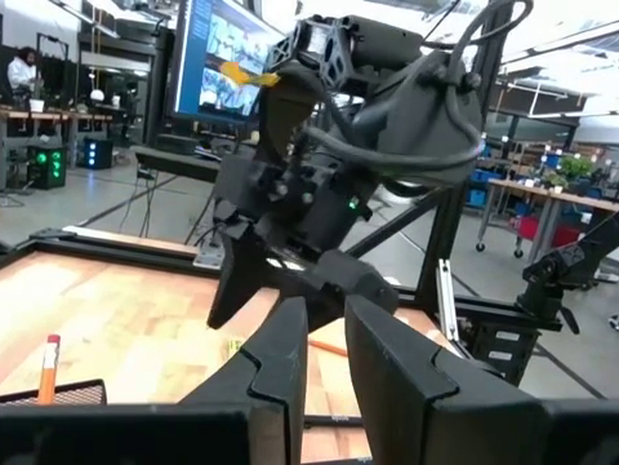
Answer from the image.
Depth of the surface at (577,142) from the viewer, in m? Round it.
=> Approx. 5.28 m
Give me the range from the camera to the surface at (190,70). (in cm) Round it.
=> Approx. 128 cm
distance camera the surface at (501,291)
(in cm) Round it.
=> Approx. 349 cm
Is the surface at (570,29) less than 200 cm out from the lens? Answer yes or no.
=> No
